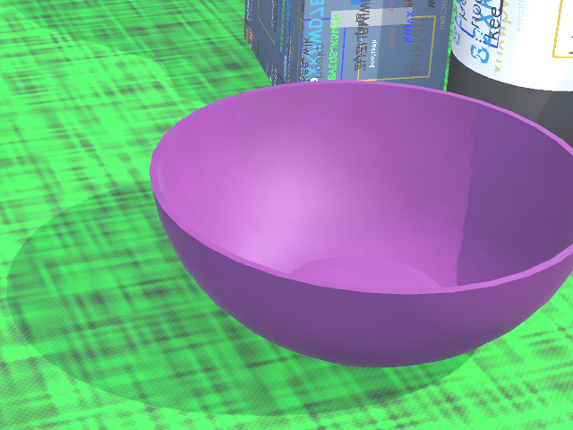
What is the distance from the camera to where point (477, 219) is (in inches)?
22.57

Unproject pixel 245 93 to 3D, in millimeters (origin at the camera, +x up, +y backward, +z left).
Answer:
(50, -574, 17)

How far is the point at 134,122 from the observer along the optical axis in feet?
2.242

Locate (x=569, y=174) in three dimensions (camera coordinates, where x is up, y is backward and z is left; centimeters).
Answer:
(1.6, -53.9, -10.9)

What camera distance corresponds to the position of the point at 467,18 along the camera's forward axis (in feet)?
2.143

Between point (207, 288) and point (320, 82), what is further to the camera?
point (320, 82)

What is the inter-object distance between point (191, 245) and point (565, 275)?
0.129 m

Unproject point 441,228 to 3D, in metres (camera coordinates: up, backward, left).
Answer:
(-0.006, -0.580, -0.064)

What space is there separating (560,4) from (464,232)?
12.1 cm

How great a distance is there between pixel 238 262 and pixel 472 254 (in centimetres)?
14.1

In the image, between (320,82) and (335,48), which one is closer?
(320,82)

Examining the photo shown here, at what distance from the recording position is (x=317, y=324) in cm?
46.2

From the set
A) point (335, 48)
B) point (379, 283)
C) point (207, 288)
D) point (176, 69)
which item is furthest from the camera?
point (176, 69)

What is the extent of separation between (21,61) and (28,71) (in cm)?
1.4

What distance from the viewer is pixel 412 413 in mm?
491

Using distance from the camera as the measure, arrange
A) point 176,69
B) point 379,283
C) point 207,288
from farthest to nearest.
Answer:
point 176,69
point 379,283
point 207,288

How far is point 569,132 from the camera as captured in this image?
0.653m

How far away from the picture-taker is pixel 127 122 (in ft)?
2.241

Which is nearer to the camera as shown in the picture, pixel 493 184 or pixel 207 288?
pixel 207 288

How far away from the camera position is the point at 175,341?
0.523m

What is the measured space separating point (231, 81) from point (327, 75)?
0.246 ft

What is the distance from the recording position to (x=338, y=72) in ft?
2.214

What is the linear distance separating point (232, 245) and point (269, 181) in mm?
39
